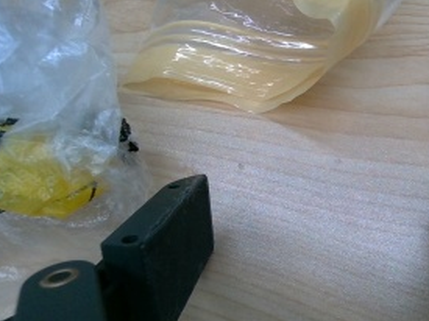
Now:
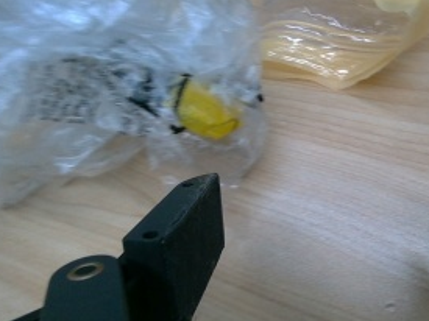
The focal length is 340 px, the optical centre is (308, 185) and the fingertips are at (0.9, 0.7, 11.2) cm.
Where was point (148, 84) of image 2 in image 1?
out of view
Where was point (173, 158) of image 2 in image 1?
[6, 244]
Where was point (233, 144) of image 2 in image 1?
[101, 212]
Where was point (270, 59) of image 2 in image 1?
[166, 76]
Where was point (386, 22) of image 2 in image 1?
[315, 23]
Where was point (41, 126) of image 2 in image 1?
out of view
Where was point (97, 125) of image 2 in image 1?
out of view
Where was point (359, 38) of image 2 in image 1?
[282, 43]
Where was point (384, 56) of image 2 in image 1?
[315, 68]
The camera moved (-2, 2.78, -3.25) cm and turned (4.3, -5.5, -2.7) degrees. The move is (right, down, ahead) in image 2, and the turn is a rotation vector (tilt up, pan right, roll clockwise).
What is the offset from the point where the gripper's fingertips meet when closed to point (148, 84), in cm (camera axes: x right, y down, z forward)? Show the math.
In image 1: out of view, so can't triangulate
Estimated depth ≈ 11.4 cm
Right of the camera = (x - centre x) × depth / focal length = (148 - 308) × 11.4 / 340 = -5.4 cm
Down from the camera = (y - centre y) × depth / focal length = (84 - 185) × 11.4 / 340 = -3.4 cm
Offset = (right, down, depth) - fingertips = (-5.4, -3.4, 11.4) - (0.9, 0.7, 11.2) = (-6.3, -4.1, 0.2) cm
Between the fingers? no
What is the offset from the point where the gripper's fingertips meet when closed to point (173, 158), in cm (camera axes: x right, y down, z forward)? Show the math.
In image 1: (6, 244)
Lens distortion: small
Corrected for the turn = (6, 244) rotated by (-4.3, 5.5, 2.7) degrees = (54, 252)
Disparity in x = 54 - 173 = -119 px
Pixels from centre = 54 - 308 = -254 px
Depth = (focal length × move right - pixels from centre × move ahead) / disparity = (340 × (-2) - (-254) × (-3.25)) / (-119) = (-680 - 825.5) / (-119) = -1505.5 / (-119) = 12.7 cm
Right of the camera = (x - centre x) × depth / focal length = (173 - 308) × 12.7 / 340 = -5.0 cm
Down from the camera = (y - centre y) × depth / focal length = (158 - 185) × 12.7 / 340 = -1.0 cm
Offset = (right, down, depth) - fingertips = (-5.0, -1.0, 12.7) - (0.9, 0.7, 11.2) = (-5.9, -1.7, 1.5) cm
Between the fingers? no
